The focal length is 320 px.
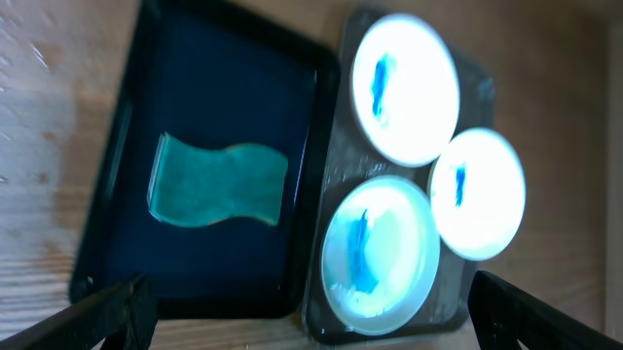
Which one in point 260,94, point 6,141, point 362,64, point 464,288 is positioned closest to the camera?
point 6,141

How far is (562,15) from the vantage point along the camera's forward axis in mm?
648

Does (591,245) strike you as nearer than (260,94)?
No

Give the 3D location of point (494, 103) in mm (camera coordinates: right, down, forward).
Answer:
(300, -120, 519)

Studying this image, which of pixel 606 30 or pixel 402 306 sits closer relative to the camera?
pixel 402 306

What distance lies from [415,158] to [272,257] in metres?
0.225

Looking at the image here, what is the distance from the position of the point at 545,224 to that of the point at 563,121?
220 mm

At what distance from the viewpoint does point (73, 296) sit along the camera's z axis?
0.802ft

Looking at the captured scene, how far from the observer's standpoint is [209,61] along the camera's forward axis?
29.6 centimetres

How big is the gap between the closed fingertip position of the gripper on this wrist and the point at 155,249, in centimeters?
22.4

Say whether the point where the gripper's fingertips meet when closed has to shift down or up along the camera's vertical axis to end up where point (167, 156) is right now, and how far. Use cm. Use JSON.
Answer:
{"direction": "up", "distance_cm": 5.0}

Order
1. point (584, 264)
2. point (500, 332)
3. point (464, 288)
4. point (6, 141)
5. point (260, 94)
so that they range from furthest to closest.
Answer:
1. point (584, 264)
2. point (464, 288)
3. point (260, 94)
4. point (6, 141)
5. point (500, 332)

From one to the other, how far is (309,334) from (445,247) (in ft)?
0.790

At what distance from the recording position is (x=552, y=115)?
621mm

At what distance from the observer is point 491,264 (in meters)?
0.513

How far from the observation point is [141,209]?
0.267 m

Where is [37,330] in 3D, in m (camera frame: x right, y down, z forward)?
(-0.054, 0.030, 0.061)

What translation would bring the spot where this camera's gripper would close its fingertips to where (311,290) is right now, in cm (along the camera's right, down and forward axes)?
(-0.1, 9.0, 24.6)

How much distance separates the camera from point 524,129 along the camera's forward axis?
57.0 centimetres

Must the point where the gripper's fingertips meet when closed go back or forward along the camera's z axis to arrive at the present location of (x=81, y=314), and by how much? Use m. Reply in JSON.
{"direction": "back", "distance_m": 0.028}

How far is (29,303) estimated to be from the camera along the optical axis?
0.232 metres

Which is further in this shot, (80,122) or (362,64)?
(362,64)

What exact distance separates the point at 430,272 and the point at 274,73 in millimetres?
323

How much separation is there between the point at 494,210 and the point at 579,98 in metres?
0.403

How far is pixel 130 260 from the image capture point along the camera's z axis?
0.861ft

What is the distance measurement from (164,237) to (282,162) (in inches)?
4.88

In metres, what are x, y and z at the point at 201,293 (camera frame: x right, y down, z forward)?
(-0.103, 0.108, 0.290)
